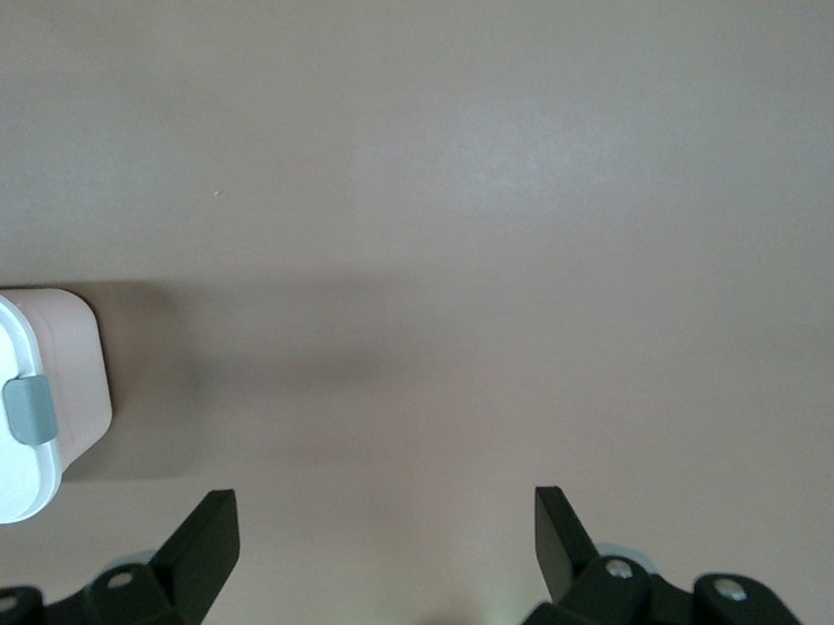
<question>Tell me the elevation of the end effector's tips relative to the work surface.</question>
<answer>Approximately 43.7 centimetres.</answer>
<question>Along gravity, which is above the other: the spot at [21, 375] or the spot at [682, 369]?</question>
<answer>The spot at [21, 375].</answer>
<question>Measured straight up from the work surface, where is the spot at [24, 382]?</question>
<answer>Approximately 15.6 centimetres.</answer>
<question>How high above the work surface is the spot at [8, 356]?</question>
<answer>Approximately 15.2 centimetres.</answer>
